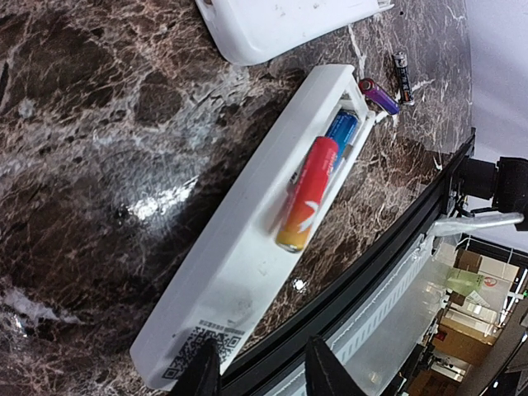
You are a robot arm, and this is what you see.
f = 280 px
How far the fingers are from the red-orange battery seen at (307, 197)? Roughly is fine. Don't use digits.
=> six centimetres
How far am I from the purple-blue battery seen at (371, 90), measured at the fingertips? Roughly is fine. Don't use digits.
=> fourteen centimetres
